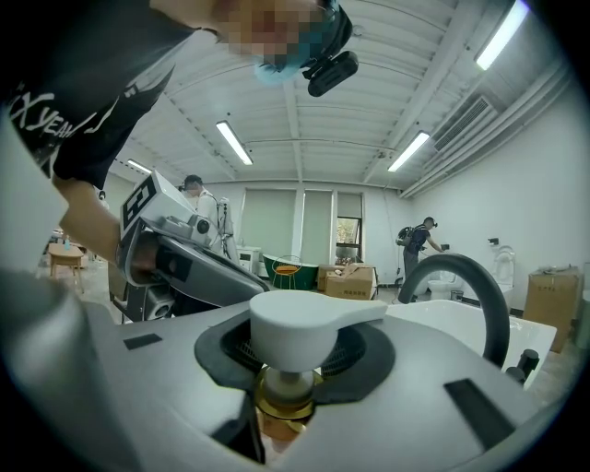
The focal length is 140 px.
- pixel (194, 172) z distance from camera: 372 cm.
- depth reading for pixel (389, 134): 190 cm.
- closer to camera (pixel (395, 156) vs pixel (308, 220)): Pixel (395, 156).
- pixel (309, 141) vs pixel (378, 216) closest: Pixel (309, 141).
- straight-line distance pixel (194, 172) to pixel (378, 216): 578 cm.
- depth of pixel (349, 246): 373 cm.
